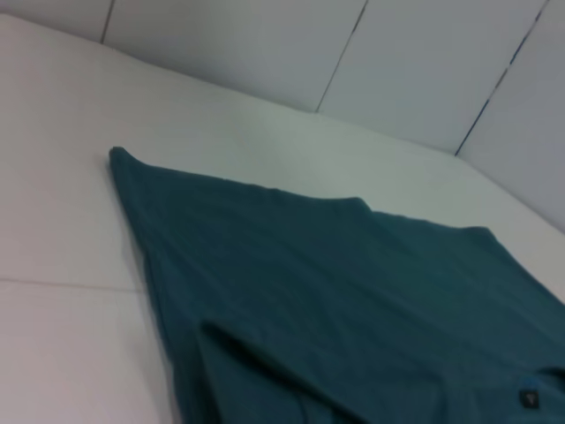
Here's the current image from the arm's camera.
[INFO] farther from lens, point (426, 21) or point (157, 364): point (426, 21)
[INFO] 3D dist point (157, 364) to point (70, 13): 65.7 cm
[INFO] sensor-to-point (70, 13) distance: 79.1 cm
